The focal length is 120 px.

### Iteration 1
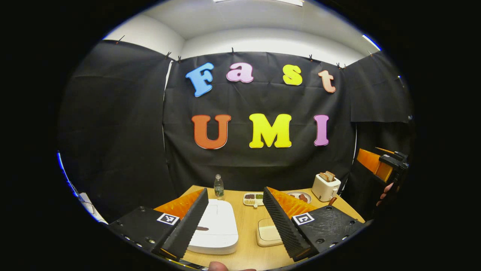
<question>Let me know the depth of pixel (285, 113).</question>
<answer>approx. 0.864 m</answer>
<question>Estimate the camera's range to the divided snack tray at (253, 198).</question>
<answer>approx. 0.661 m</answer>

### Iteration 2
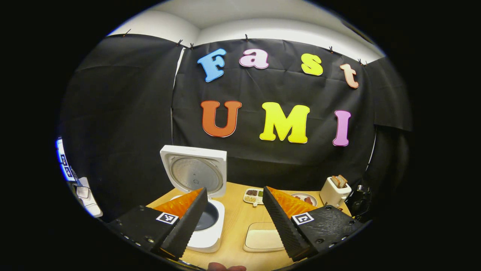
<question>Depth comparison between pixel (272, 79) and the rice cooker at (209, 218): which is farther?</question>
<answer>pixel (272, 79)</answer>
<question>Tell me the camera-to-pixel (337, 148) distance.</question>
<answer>approx. 0.677 m</answer>
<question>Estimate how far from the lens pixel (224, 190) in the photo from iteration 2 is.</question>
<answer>approx. 0.385 m</answer>
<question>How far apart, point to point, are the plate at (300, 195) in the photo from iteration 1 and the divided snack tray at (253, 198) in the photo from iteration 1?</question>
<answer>approx. 0.317 m</answer>
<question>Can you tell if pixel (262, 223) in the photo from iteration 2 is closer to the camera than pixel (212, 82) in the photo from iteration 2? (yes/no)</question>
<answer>yes</answer>
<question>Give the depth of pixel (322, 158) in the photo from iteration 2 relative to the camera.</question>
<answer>approx. 0.719 m</answer>
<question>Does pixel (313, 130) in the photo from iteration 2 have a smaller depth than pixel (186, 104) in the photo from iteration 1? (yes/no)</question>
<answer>yes</answer>
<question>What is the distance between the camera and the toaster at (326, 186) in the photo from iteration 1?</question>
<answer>approx. 0.504 m</answer>
